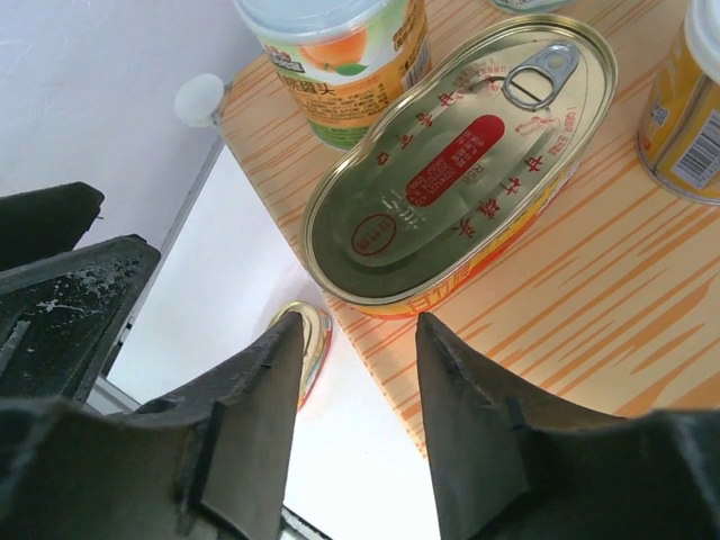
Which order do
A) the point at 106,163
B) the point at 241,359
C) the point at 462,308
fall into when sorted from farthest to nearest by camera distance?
the point at 106,163 → the point at 462,308 → the point at 241,359

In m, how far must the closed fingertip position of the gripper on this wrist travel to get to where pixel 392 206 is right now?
0.05

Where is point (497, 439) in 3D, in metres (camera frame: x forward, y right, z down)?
(0.064, 0.020, 0.025)

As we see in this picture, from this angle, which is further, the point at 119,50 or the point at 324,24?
the point at 119,50

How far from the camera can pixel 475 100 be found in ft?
0.60

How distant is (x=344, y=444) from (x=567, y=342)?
38.5 cm

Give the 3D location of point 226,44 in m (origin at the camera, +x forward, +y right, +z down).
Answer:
(0.684, -0.215, -0.354)

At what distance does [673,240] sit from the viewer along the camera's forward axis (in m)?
0.18

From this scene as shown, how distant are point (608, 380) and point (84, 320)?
0.611ft

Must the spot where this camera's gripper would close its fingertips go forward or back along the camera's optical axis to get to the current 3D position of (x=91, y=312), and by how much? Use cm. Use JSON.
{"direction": "back", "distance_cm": 1.9}

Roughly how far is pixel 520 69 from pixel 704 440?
0.18m

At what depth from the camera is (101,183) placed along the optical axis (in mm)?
599

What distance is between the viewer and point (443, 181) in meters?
0.18

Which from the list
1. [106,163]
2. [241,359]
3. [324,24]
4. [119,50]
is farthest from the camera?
[106,163]

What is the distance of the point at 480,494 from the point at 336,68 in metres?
0.16

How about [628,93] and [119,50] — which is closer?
[628,93]

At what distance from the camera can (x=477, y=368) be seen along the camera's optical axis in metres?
0.10

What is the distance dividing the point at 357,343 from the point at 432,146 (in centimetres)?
9.3

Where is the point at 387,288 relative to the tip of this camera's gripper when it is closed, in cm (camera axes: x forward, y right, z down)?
(1.7, 1.1, -1.0)

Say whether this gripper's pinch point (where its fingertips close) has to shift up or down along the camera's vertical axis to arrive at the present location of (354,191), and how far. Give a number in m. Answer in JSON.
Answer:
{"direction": "up", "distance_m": 0.049}

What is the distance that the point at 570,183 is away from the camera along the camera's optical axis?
7.91 inches

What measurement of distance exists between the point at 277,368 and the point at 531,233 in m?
0.14

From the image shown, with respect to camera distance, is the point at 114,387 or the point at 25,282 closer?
the point at 25,282

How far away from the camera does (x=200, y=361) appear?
23.41 inches

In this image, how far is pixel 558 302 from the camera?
0.19m

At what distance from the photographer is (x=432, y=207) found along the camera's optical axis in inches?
6.82

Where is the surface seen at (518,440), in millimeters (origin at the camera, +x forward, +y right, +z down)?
(56, 20, 22)
